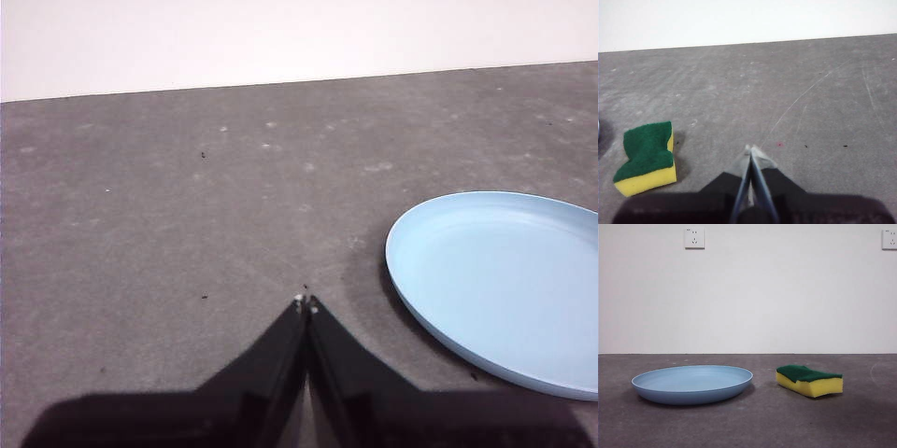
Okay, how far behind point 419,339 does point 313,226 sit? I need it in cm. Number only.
10.6

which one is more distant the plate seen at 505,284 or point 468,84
point 468,84

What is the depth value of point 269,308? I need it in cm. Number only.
29.1

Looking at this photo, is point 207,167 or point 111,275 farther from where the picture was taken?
point 207,167

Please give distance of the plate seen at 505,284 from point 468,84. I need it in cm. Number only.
52.9

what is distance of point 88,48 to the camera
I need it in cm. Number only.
65.1

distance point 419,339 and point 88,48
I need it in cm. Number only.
65.2

